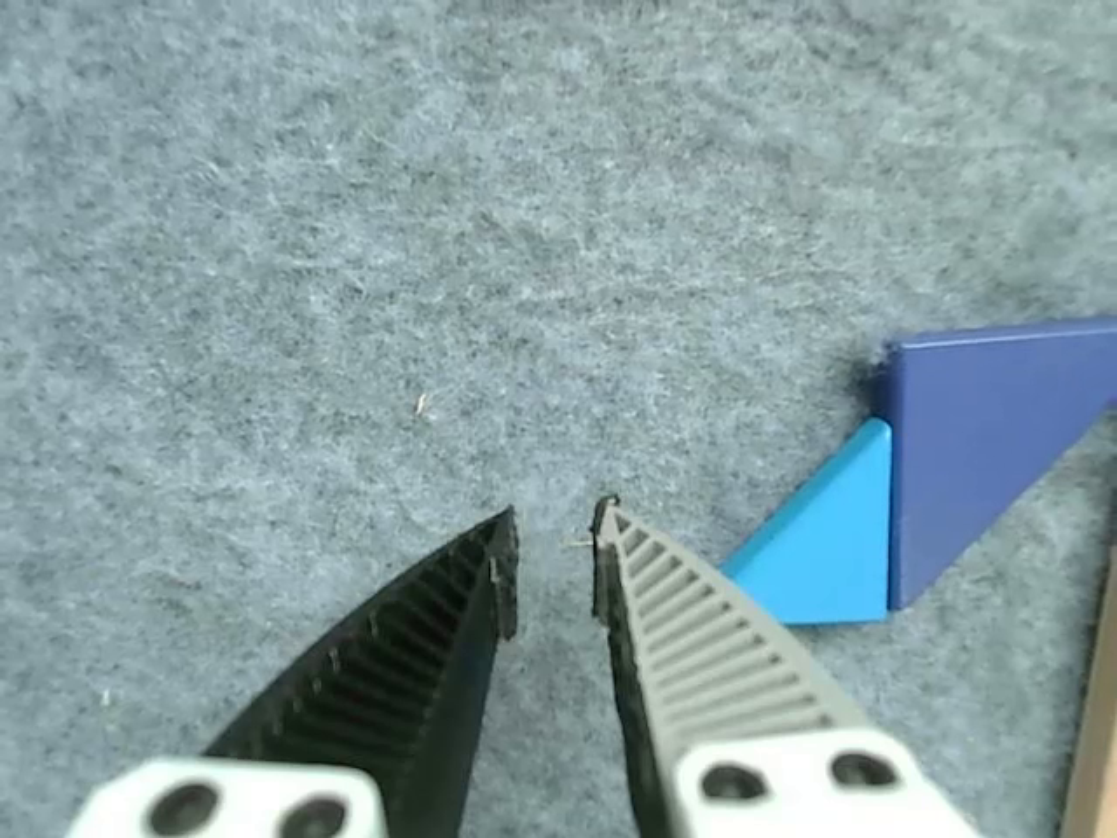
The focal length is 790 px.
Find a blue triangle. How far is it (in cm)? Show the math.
Position in the image: (812, 566)
Opposite edges: (797, 490), (887, 581)
Apparent size = sqrt((887 - 797)^2 + (581 - 490)^2) = 128 px
Real size ≈ 2.1 cm
Depth = focal length * real size / apparent size = 790 * 2.1 / 128 = 13.0 cm
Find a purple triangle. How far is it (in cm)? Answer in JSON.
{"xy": [983, 405], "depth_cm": 12.6}
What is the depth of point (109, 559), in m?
0.14
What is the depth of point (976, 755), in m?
0.15
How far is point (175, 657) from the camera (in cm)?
14.7
